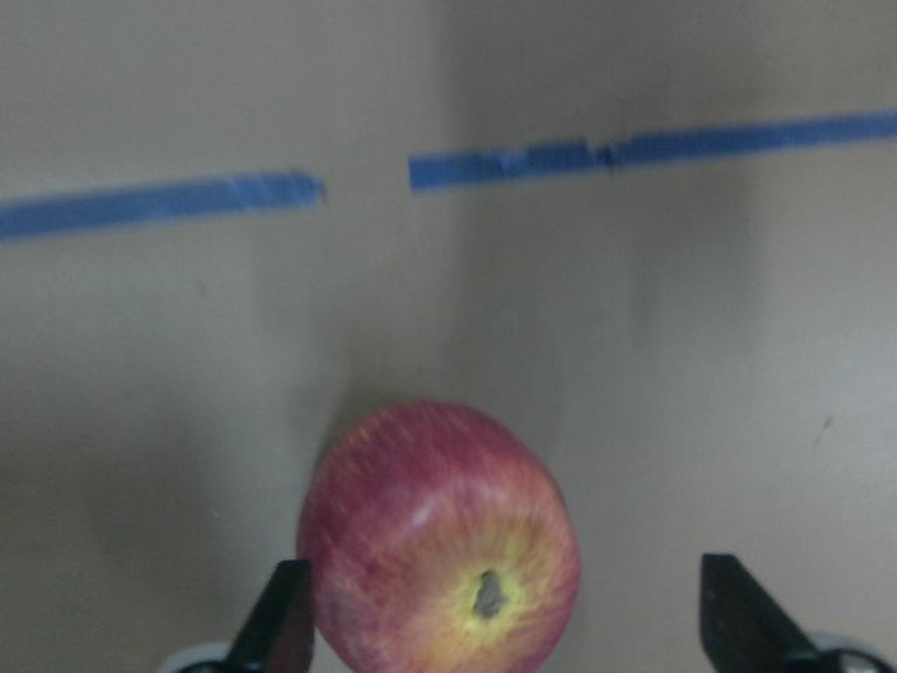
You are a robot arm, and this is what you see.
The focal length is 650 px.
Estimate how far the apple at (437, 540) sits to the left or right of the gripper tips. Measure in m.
left 0.016

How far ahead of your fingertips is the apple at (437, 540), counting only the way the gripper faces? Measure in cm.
1.0

